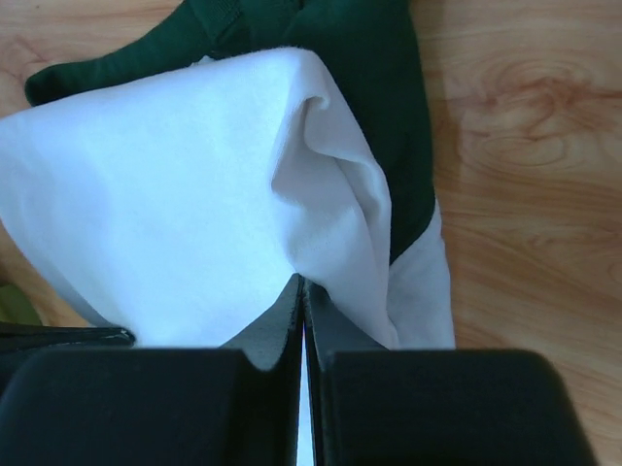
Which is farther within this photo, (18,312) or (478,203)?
(18,312)

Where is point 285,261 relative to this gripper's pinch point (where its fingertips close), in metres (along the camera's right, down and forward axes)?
(-0.007, -0.008, 0.001)

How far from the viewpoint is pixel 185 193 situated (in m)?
0.158

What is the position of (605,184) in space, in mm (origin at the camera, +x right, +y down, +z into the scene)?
(85, -13, 106)

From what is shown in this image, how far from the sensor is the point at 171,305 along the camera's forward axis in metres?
0.200

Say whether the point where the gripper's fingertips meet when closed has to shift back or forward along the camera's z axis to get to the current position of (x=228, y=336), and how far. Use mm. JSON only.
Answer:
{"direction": "forward", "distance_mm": 38}

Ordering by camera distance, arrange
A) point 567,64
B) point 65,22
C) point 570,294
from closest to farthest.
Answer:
point 567,64
point 570,294
point 65,22

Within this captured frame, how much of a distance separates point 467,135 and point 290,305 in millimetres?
78

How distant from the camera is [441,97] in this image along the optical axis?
0.398 feet

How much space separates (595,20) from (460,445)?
115 millimetres

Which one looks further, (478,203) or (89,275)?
(89,275)

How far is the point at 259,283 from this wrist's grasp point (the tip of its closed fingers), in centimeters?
2.4

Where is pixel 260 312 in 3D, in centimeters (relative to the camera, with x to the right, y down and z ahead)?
(-2.0, 3.6, 16.9)

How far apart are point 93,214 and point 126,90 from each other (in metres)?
0.075

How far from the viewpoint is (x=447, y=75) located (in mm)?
118

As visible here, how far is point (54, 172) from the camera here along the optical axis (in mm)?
190

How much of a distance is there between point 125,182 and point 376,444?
171mm

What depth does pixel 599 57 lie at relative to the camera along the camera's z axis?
0.320ft

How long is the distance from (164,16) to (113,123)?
59mm

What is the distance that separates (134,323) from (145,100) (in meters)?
0.144

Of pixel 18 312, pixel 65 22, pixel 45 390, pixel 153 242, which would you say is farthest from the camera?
pixel 18 312

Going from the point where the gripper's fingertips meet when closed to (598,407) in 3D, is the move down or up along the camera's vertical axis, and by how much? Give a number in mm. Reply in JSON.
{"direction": "down", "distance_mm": 41}

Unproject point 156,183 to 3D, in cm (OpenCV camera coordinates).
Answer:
(-6.5, -2.1, 16.2)

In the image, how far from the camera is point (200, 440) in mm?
30

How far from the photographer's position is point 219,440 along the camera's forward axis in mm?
30

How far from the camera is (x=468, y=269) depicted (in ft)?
0.450

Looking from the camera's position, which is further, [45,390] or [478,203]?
[478,203]
